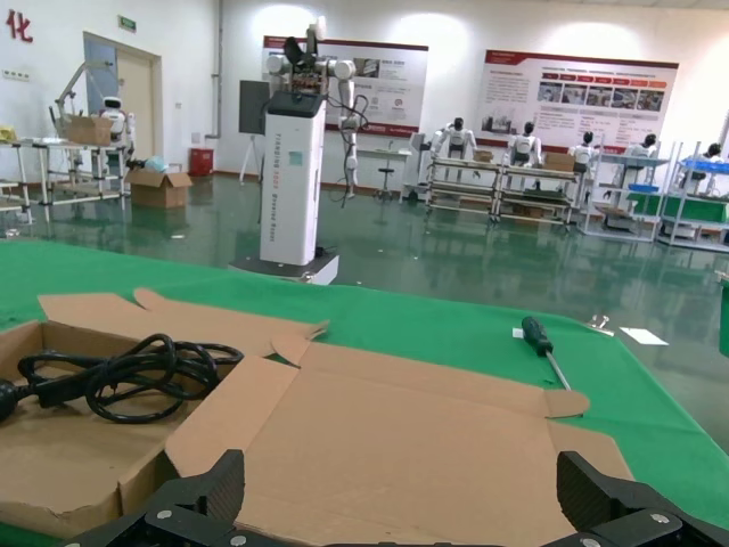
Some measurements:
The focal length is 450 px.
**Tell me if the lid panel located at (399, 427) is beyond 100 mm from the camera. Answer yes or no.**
yes

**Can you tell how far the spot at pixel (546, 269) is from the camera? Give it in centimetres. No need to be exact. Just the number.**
417

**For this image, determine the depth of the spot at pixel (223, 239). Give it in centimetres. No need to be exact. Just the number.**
410

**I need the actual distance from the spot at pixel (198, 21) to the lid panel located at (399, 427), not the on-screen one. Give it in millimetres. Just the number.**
7879

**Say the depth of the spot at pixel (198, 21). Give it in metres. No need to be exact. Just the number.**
6.66

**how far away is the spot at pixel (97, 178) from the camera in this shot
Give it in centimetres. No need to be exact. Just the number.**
483

